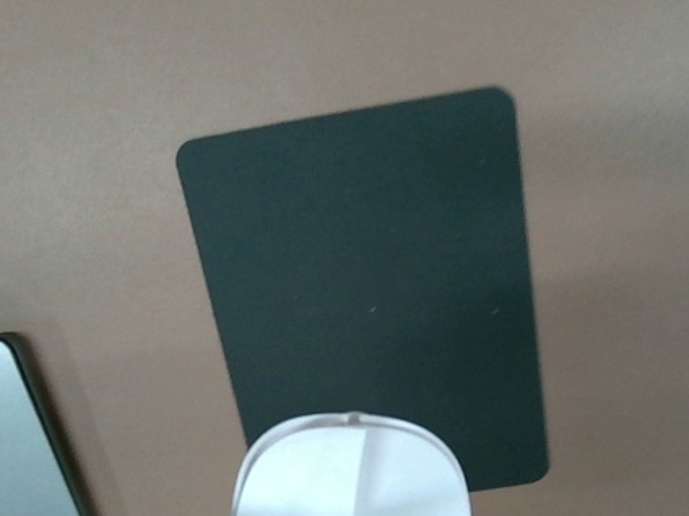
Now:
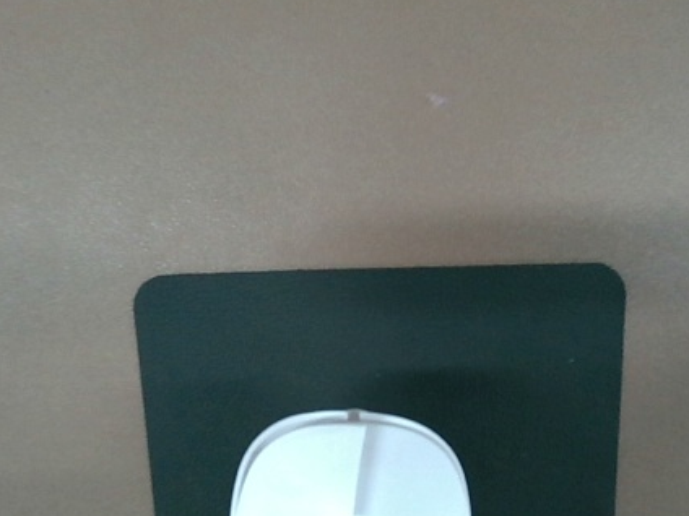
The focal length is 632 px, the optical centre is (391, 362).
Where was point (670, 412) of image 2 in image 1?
[564, 193]
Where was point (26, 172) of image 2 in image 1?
[90, 79]
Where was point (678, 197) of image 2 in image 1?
[548, 27]
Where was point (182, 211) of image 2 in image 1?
[198, 91]
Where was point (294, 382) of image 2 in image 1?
[292, 203]
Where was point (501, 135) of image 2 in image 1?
[410, 0]
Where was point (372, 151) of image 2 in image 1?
[321, 27]
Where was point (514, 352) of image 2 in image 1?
[442, 162]
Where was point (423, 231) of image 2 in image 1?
[365, 81]
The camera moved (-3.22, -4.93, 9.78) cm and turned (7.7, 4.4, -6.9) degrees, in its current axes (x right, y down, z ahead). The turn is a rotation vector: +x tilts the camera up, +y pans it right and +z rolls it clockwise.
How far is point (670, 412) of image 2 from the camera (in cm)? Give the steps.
In image 1: (564, 193)
Lens distortion: small
Corrected for the turn = (564, 193) rotated by (-7.7, -4.4, 6.9) degrees = (523, 301)
Parallax in x = 523 - 670 = -147 px
Pixels from centre = 523 - 391 = 132 px
Depth = (focal length · move right - pixels from centre · move ahead) / parallax = (632 · (-3.22) - 132 · 9.78) / (-147) = (-2035.04 - 1290.96) / (-147) = -3326 / (-147) = 22.6 cm
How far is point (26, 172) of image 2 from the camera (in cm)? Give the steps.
In image 1: (90, 79)
Lens distortion: small
Corrected for the turn = (90, 79) rotated by (-7.7, -4.4, 6.9) degrees = (78, 132)
Parallax in x = 78 - 26 = 52 px
Pixels from centre = 78 - 391 = -313 px
Depth = (focal length · move right - pixels from centre · move ahead) / parallax = (632 · (-3.22) - (-313) · 9.78) / 52 = (-2035.04 - (-3061.14)) / 52 = 1026.1 / 52 = 19.7 cm
